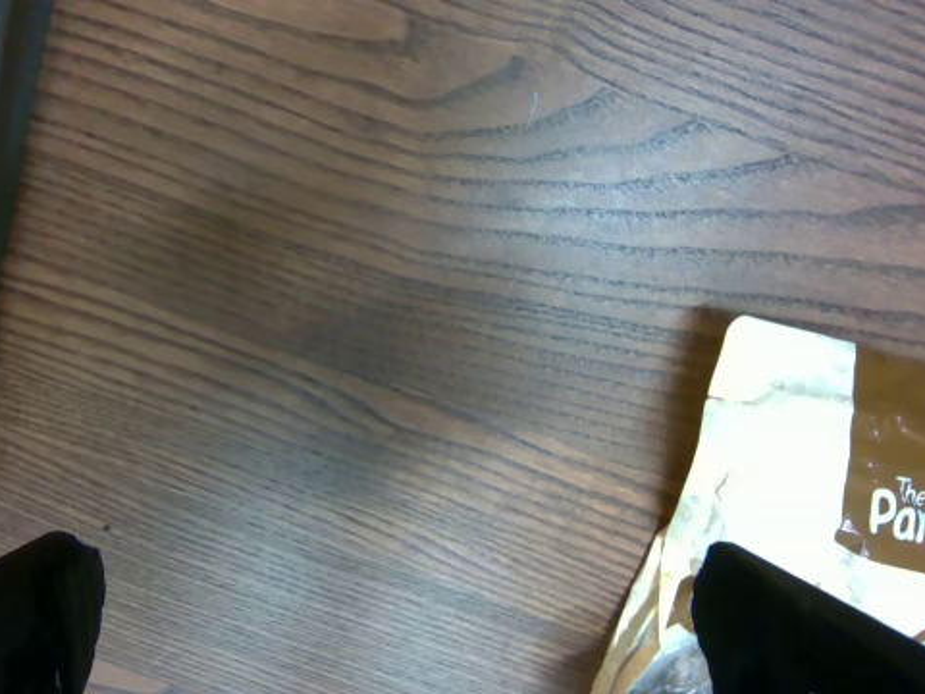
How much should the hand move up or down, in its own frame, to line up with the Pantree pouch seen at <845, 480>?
Down 0.05 m
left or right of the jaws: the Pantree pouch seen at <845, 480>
Right
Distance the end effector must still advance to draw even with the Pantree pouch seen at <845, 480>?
0.09 m
